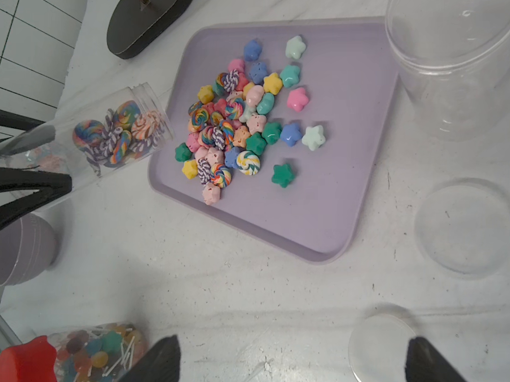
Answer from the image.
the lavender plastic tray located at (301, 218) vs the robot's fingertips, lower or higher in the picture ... higher
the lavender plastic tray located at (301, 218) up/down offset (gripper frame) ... down by 3 inches
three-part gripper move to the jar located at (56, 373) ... left by 9 inches; down by 8 inches; forward by 5 inches
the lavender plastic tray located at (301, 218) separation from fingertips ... 8 inches
